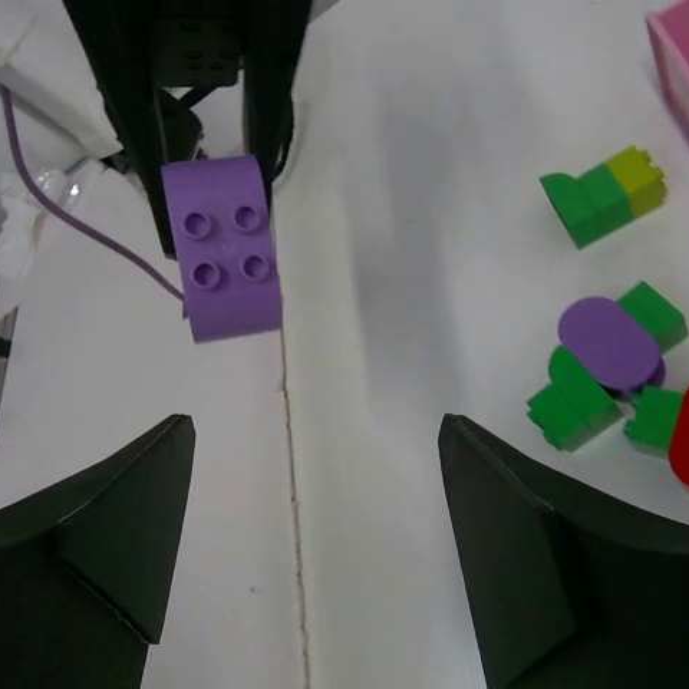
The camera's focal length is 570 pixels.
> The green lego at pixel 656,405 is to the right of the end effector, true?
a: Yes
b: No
a
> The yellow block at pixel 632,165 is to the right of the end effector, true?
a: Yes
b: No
a
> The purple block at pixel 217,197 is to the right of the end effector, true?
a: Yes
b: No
b
